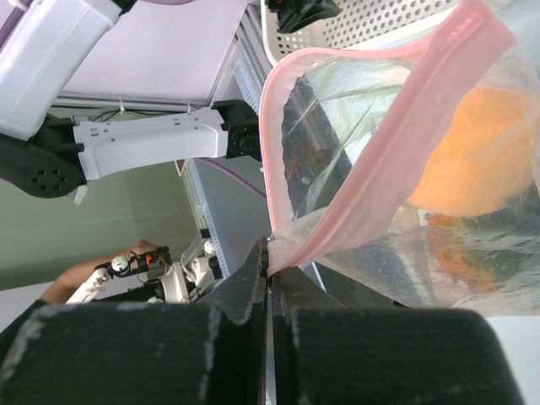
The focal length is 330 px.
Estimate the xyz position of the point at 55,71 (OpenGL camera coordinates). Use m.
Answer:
(-0.214, 0.125, -0.324)

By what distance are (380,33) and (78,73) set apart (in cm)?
59.7

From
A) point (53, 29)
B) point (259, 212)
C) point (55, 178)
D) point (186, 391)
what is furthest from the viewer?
point (259, 212)

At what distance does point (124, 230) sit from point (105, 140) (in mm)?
1548

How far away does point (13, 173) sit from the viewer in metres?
0.359

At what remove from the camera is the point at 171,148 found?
1.490ft

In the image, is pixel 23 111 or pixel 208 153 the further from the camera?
pixel 208 153

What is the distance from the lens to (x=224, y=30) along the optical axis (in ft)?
2.341

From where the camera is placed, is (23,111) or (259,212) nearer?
(23,111)

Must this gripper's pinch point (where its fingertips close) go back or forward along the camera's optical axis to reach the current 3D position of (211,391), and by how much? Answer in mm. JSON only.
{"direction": "back", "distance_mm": 115}

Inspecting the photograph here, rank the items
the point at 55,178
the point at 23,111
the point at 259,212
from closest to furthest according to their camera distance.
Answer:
the point at 23,111 < the point at 55,178 < the point at 259,212

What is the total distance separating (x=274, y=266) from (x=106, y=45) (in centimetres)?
70.8

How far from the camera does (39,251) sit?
1.578 m

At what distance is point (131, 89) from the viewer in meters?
0.761

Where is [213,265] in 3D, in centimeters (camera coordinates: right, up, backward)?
(-16.1, -18.6, -90.7)

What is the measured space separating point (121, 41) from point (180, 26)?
0.401ft

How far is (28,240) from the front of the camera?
1534 mm

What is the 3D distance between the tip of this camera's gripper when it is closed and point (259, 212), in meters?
0.563

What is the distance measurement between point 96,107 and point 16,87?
46.1 cm

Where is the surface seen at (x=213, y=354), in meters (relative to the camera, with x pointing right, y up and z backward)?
(-0.006, -0.017, -0.036)

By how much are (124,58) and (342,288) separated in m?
0.624

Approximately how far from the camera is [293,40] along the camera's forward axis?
0.510 metres

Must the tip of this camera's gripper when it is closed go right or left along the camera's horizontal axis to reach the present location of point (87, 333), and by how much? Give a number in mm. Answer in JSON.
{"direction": "left", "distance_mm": 17}

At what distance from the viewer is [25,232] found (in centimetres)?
151.8

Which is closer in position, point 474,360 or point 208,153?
point 474,360

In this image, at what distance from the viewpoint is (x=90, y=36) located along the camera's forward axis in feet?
1.035

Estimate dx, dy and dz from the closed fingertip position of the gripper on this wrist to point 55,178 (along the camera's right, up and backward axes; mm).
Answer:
(-252, 39, -234)
